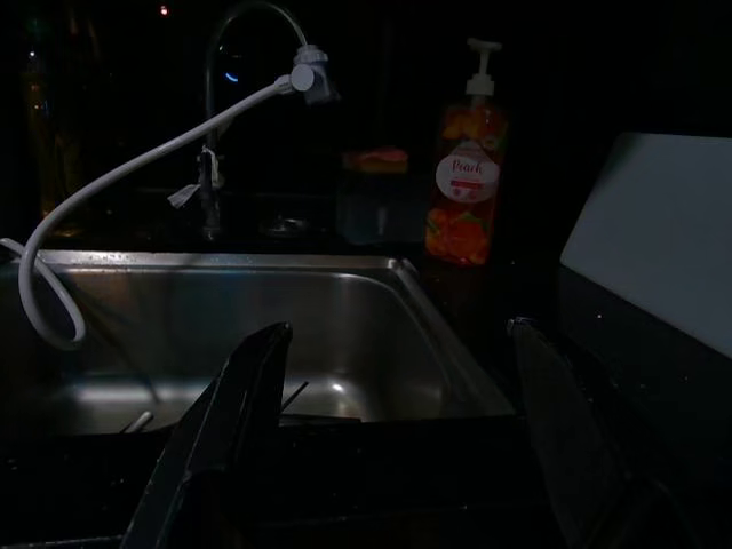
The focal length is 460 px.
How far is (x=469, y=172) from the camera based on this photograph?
59.6 cm

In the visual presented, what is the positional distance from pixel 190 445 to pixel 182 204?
62.6 centimetres

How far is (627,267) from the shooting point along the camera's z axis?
0.568m

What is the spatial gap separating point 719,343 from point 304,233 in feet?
1.733

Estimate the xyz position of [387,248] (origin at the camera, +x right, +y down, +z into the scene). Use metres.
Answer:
(0.039, -0.024, 0.714)

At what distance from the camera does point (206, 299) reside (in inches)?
26.02

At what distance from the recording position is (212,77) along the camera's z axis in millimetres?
617

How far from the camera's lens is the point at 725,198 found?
0.474 m

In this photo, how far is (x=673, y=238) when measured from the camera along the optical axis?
1.699 ft

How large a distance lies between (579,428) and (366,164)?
1.967 ft

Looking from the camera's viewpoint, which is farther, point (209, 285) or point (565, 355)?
point (209, 285)

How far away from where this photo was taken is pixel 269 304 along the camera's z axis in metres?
0.675

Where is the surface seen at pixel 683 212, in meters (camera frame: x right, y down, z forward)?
(0.360, -0.058, 0.515)

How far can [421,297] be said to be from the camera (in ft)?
1.838

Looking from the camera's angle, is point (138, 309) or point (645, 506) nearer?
point (645, 506)

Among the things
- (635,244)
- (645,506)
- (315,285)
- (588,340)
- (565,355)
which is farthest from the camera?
(315,285)

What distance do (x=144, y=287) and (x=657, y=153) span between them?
27.06 inches

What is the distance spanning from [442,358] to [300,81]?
33.9cm

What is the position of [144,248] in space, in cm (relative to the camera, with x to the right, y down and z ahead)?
(-30.6, -2.2, 65.6)

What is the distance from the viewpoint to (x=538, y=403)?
0.095 m

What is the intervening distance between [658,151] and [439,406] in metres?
0.418

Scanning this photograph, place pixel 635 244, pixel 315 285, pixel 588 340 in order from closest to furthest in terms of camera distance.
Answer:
pixel 588 340 < pixel 635 244 < pixel 315 285
